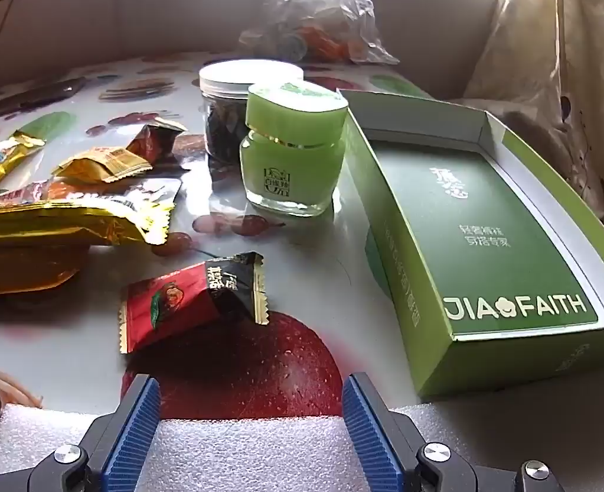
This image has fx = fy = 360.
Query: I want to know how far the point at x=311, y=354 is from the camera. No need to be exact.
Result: About 5 in.
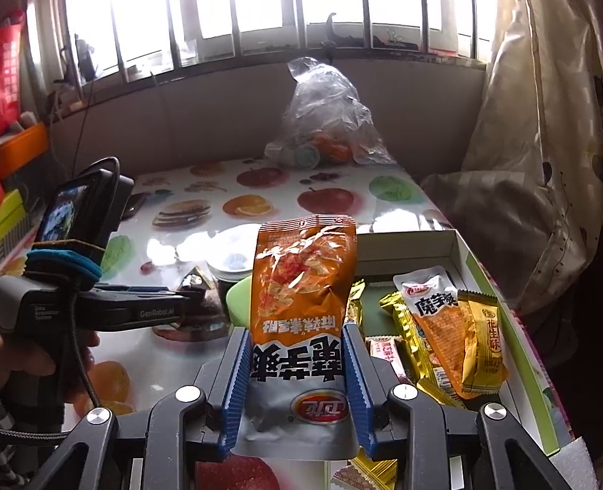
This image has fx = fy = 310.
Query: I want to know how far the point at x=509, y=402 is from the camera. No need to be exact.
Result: About 7 in.
